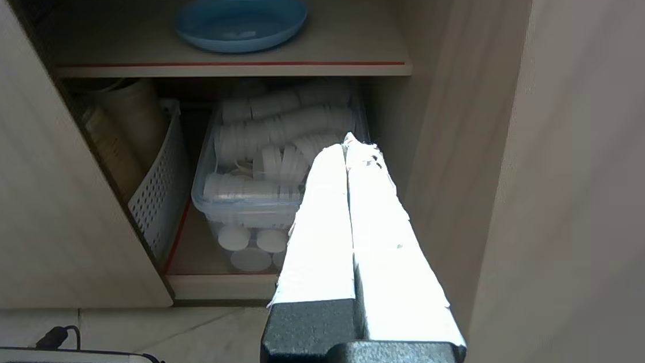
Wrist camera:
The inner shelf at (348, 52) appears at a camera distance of 20 inches.
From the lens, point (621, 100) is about 7 inches away.
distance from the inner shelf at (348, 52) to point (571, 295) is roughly 15 inches
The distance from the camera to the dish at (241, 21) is 23 inches.
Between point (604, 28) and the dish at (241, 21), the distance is 20 inches.
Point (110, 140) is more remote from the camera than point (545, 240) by 13 inches.
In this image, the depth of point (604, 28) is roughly 7 inches.
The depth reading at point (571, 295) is 9 inches.
